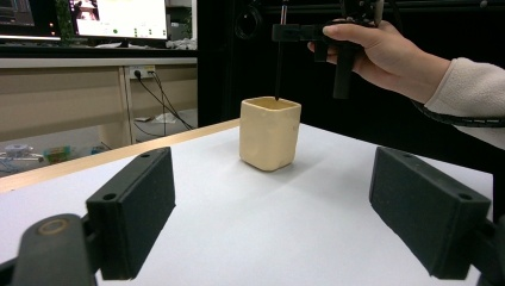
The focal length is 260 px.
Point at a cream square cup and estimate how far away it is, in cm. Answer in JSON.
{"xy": [268, 116], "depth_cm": 39.8}
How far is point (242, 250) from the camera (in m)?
0.27
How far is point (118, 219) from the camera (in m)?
0.06
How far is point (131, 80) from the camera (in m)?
1.59
